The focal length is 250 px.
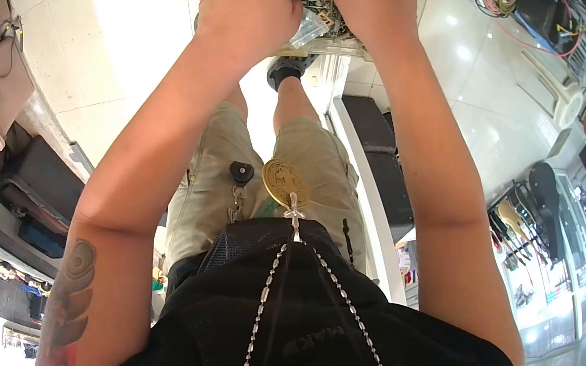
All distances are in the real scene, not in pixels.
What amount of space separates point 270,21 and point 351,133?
75.0 cm

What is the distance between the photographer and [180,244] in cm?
41.1

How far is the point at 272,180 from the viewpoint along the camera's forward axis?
18.2 cm

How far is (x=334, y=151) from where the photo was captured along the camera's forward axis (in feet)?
1.912

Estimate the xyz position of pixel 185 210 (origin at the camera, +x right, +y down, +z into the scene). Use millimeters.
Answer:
(-195, 49, 425)

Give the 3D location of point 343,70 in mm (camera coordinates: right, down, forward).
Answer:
(216, -458, 941)

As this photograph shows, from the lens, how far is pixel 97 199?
195mm

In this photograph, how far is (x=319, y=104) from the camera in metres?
1.063

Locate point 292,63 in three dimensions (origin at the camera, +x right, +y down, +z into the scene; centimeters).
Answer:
(0.9, -44.0, 85.0)

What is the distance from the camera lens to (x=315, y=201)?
480mm

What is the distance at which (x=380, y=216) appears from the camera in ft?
2.307

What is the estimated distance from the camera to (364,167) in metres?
0.815

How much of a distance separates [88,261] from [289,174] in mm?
199

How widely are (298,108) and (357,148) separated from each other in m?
0.260

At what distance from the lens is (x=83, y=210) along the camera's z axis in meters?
0.194

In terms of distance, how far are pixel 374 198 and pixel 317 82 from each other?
55.8 centimetres
